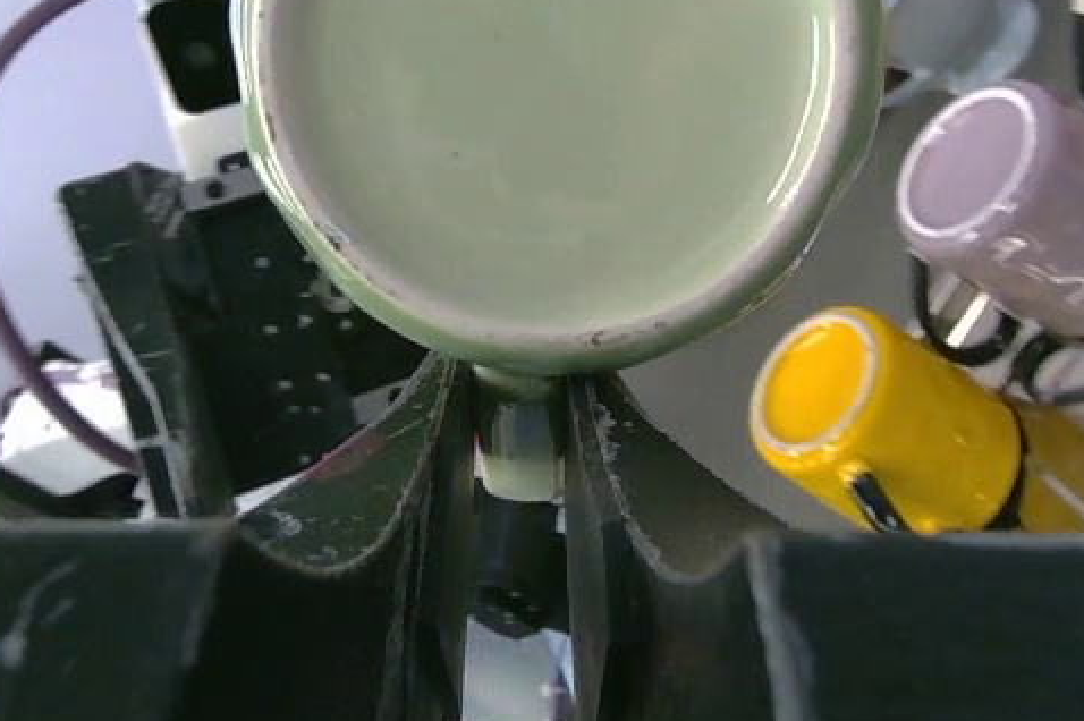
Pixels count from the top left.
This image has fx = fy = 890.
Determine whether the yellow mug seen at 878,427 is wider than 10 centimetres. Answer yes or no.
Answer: No
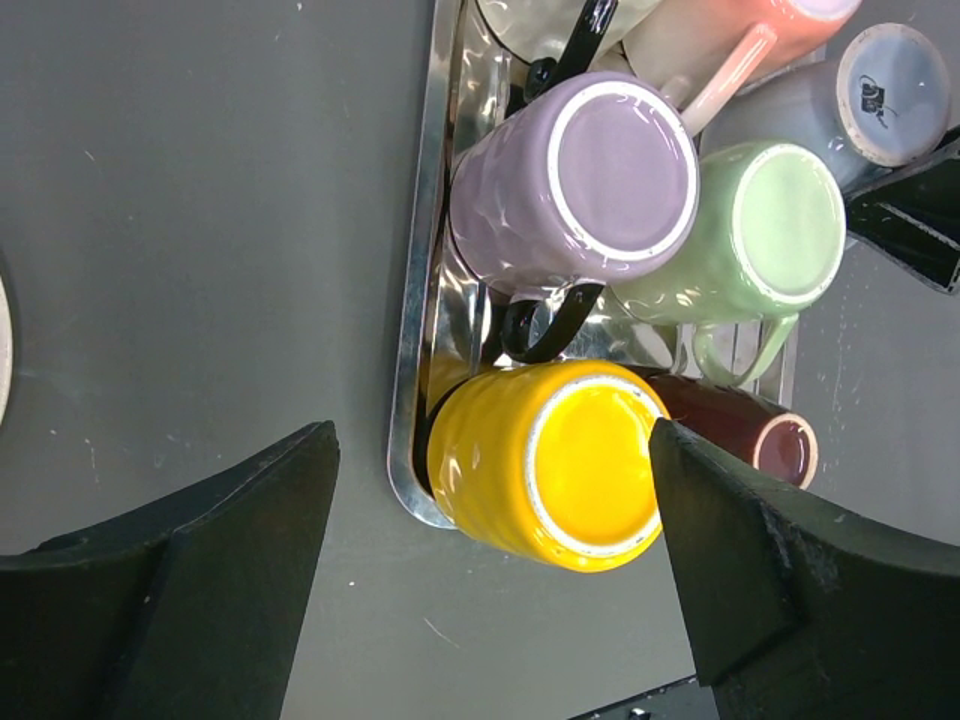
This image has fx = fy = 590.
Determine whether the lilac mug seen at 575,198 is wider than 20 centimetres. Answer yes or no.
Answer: No
